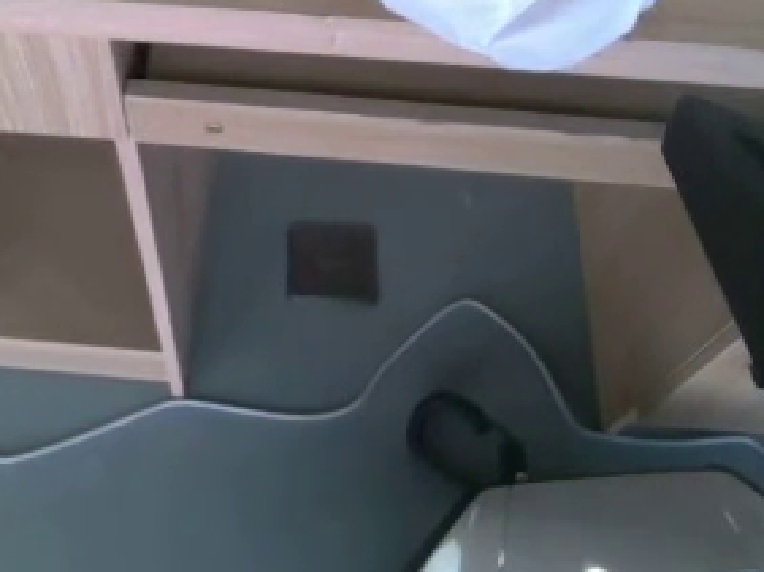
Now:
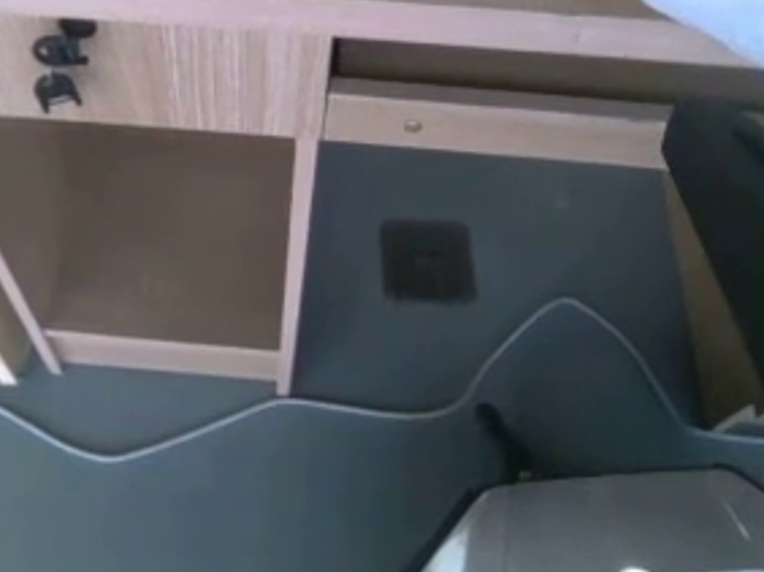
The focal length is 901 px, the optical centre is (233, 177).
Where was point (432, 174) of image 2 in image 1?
[341, 177]
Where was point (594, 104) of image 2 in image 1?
[390, 105]
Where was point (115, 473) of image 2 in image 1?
[12, 474]
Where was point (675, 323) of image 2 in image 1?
[575, 325]
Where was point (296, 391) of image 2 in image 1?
[191, 392]
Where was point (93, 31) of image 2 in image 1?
out of view
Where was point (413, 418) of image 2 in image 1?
[306, 420]
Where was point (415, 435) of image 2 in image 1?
[308, 436]
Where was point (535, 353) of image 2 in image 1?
[432, 355]
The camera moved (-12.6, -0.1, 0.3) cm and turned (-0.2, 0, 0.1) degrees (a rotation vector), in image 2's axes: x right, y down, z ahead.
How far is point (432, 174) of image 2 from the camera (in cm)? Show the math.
Match in image 1: (341, 177)
Lens distortion: small
Corrected for the turn = (341, 177) rotated by (0.2, 0, -0.1) degrees = (341, 174)
Disparity in x = 341 - 432 = -91 px
Pixels from centre = 341 - 233 = 108 px
Depth = (focal length * move right - pixels from centre * move ahead) / disparity = (901 * (-12.6) - 108 * 0.3) / (-91) = (-11352.6 - 32.4) / (-91) = -11385 / (-91) = 125.1 cm
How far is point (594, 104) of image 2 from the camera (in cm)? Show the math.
Match in image 1: (390, 105)
Lens distortion: small
Corrected for the turn = (390, 105) rotated by (0.2, 0, -0.1) degrees = (390, 102)
Disparity in x = 390 - 594 = -204 px
Pixels from centre = 390 - 233 = 157 px
Depth = (focal length * move right - pixels from centre * move ahead) / disparity = (901 * (-12.6) - 157 * 0.3) / (-204) = (-11352.6 - 47.1) / (-204) = -11399.7 / (-204) = 55.9 cm
